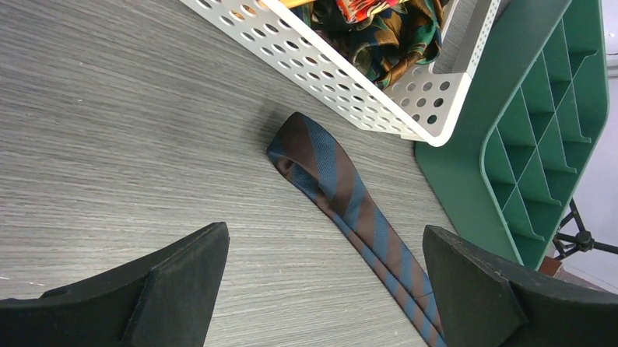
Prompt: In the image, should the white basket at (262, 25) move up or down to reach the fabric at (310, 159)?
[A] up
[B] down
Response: [B] down

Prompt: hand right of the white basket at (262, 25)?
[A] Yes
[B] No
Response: [A] Yes

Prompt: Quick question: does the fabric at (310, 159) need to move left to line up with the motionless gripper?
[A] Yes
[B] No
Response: [B] No

